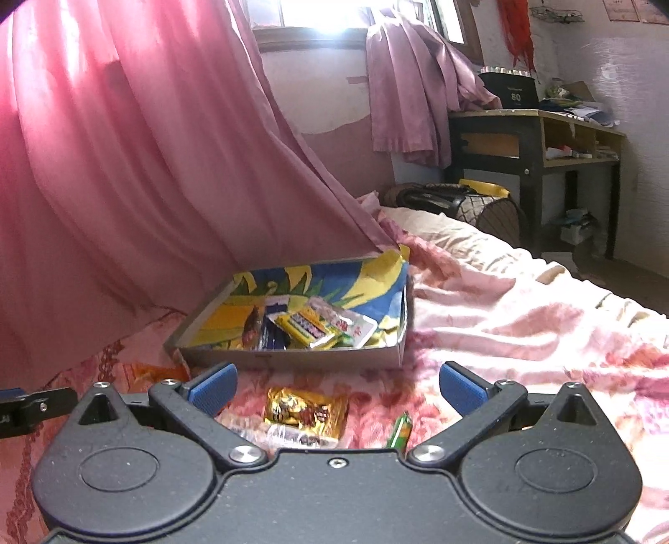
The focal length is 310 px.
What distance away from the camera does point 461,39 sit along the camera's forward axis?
0.81m

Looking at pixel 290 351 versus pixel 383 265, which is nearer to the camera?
pixel 290 351

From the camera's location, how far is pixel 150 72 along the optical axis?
0.41 metres

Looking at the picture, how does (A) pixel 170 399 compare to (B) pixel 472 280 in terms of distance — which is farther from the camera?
(B) pixel 472 280

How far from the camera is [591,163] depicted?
0.80 metres

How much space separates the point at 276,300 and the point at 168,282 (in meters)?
0.28

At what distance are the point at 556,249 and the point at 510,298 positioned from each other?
1349 millimetres

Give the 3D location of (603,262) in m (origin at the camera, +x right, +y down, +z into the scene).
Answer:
(1.424, -0.146, 1.217)

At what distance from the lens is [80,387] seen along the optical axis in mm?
381

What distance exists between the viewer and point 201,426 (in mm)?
64

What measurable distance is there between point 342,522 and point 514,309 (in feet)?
1.34

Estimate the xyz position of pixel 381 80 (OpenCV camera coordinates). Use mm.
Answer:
(122, -581, 724)

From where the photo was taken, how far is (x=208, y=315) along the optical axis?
1.745 ft

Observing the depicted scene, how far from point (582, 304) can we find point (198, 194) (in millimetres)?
664

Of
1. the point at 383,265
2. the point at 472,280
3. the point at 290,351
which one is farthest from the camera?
the point at 383,265

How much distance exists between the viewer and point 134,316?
0.56m

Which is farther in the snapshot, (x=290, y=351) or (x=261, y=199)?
(x=261, y=199)

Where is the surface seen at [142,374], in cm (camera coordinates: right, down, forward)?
(-26.3, 11.5, 35.1)

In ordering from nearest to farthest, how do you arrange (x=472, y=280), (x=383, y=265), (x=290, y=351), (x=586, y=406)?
(x=586, y=406), (x=290, y=351), (x=472, y=280), (x=383, y=265)

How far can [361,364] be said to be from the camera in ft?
1.15

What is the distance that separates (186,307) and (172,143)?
329 mm

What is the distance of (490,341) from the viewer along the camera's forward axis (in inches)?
14.02

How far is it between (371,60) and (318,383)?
83.6 centimetres
